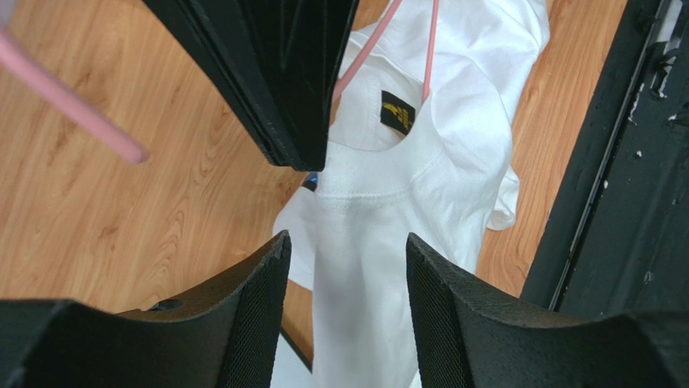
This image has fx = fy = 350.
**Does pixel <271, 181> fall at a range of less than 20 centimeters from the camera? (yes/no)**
No

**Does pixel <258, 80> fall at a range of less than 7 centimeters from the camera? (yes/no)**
No

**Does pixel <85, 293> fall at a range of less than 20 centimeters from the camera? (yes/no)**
No

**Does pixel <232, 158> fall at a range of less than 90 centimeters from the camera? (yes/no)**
Yes

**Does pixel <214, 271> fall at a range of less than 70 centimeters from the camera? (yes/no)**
Yes

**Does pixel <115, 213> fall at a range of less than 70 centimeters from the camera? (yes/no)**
Yes

